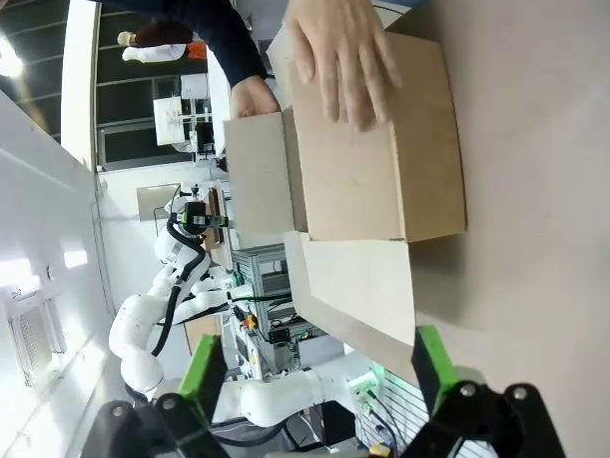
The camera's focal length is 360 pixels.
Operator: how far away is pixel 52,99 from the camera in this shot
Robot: 3.75 m
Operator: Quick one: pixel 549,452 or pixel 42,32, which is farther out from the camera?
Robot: pixel 42,32
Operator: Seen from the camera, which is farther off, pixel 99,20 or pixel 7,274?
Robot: pixel 99,20
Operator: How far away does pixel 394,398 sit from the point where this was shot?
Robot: 0.87 m
